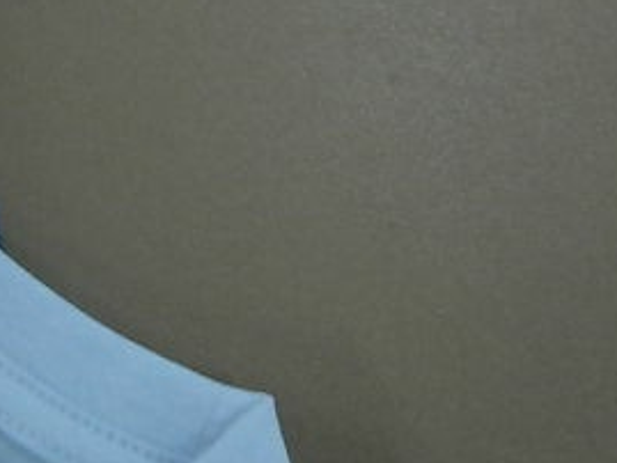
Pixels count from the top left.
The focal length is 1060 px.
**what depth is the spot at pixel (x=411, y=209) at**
21.0 cm

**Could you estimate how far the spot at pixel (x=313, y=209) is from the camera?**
21.0 cm

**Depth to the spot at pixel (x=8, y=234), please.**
20.9 cm

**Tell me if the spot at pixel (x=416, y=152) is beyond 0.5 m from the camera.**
No

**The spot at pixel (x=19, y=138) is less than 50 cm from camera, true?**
Yes

